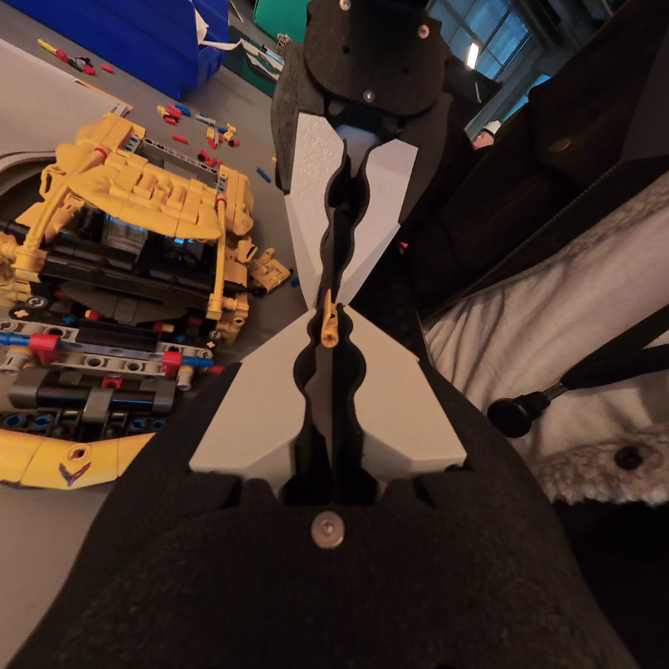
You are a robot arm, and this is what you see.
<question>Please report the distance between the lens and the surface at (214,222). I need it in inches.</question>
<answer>6.6 inches.</answer>
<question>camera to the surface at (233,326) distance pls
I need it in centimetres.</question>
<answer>18.9 centimetres.</answer>
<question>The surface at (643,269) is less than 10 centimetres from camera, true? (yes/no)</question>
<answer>No.</answer>
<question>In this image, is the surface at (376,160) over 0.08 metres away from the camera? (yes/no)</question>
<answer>Yes.</answer>
